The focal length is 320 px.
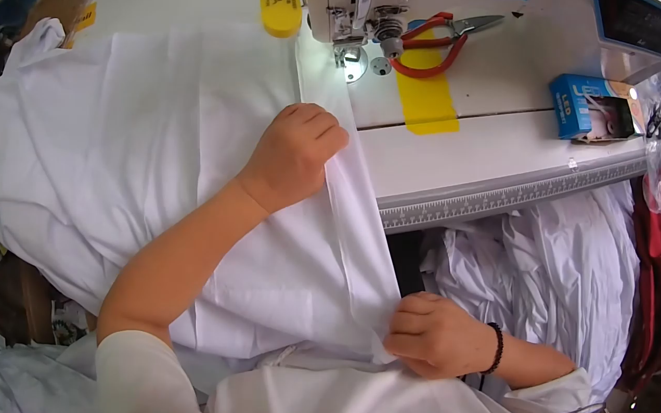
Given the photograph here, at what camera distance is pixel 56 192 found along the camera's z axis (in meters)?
0.30

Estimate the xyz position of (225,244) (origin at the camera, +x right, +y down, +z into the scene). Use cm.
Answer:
(-10.1, 3.8, 30.0)

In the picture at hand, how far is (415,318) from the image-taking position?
274 millimetres

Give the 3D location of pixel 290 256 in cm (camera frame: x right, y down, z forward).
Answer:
(-4.3, 5.4, 33.9)

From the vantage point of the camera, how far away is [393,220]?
34.5cm

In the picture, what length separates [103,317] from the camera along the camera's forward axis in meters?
0.25

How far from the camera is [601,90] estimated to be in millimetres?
292

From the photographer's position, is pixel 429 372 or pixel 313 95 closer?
pixel 429 372

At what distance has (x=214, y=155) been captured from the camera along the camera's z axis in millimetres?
336

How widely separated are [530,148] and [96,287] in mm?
572

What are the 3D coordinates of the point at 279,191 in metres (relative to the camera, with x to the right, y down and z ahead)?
(-0.047, -0.014, 0.293)

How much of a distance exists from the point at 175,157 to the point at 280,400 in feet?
0.92

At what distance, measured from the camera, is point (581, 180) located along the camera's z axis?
33.8cm

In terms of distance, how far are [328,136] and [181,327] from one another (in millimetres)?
294

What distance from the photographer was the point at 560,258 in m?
0.47

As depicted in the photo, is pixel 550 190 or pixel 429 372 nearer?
pixel 429 372

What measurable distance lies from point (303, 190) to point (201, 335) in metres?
0.24

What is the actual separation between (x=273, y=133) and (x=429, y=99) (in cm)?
18.5

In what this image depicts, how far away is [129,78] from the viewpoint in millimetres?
335

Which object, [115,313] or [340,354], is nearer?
[115,313]

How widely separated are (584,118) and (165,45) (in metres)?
0.54
